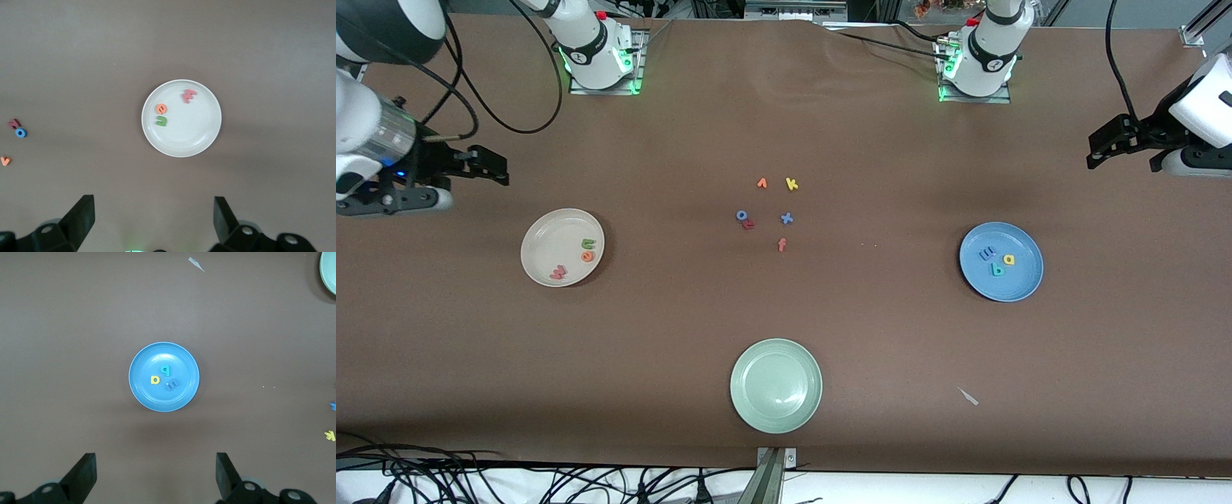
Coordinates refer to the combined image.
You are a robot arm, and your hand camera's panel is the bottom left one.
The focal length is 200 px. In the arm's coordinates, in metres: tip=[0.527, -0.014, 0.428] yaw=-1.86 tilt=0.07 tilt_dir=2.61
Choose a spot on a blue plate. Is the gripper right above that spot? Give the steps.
Blue plate: at (185, 395)
Spot straight below the gripper: (168, 378)
Gap right in the image: about 0.048 m
Gap up in the image: about -0.049 m
Image right, in the arm's axes = (cos(yaw), sin(yaw)) = (cos(-1.86), sin(-1.86)) = (-0.285, -0.958)
Image up, in the arm's axes = (-sin(yaw), cos(yaw)) = (0.958, -0.285)
Move = gap right * image right + gap up * image up = 0.048 * (-0.285, -0.958) + (-0.049) * (0.958, -0.285) = (-0.061, -0.032) m
Goal = tip + move = (0.527, -0.014) + (-0.061, -0.032) = (0.466, -0.046) m
Distance to move = sqrt((-0.061)^2 + (-0.032)^2) = 0.069 m
Lined up (within 0.02 m)? 0.069 >= 0.02, so no
